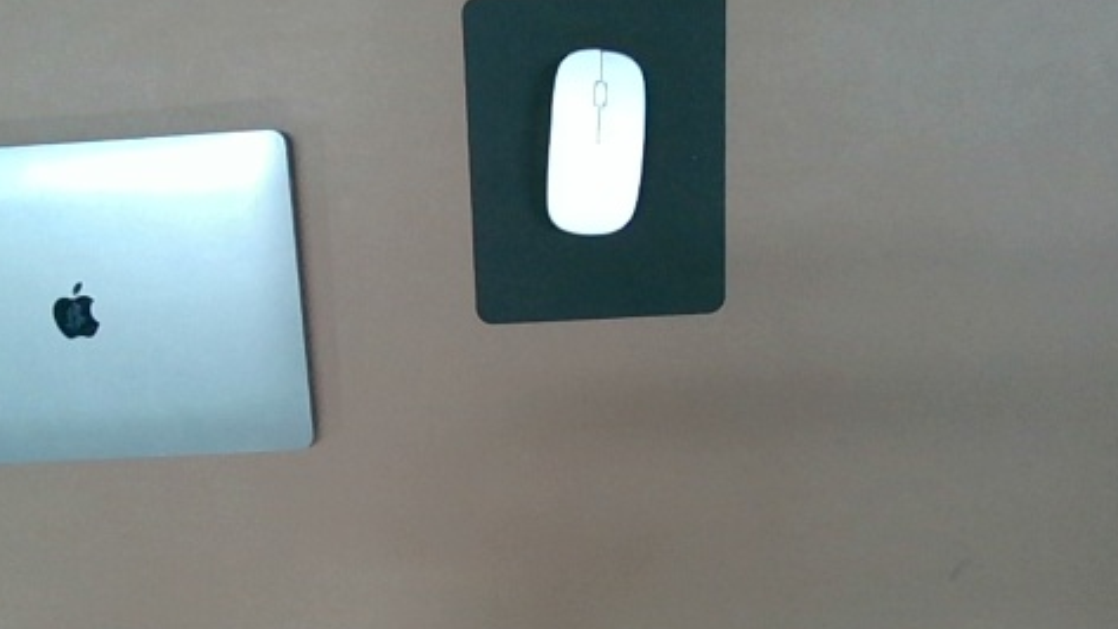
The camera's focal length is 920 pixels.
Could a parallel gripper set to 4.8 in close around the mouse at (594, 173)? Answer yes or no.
yes
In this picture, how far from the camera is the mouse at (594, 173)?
57 cm
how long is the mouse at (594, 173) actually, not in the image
11 cm
